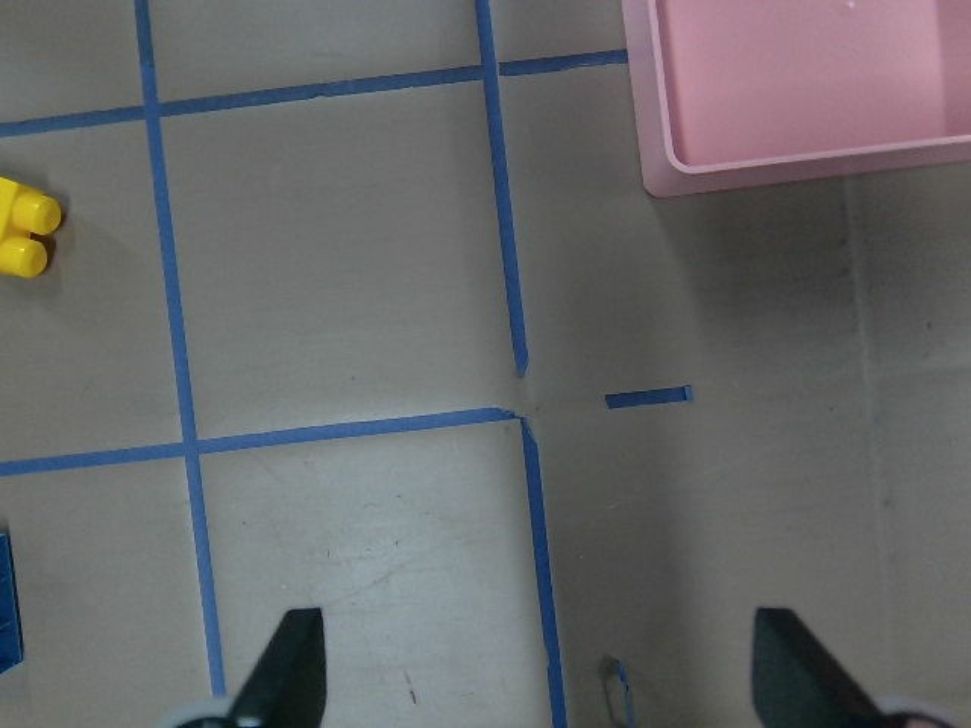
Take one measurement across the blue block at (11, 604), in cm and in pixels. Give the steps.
Real span ≈ 8.0 cm
Endpoints: (11, 552), (11, 666)
Span in pixels = 666 - 552 = 114 px
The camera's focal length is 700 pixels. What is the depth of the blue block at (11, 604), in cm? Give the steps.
Distance = focal length × real span / span in pixels = 700 × 8.0 / 114 = 49.1 cm
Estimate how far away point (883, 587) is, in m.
0.497
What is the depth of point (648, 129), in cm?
45.7
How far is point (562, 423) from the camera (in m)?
0.498
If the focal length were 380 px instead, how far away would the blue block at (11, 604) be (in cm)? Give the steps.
Distance = focal length × real span / span in pixels = 380 × 8.0 / 114 = 26.7 cm
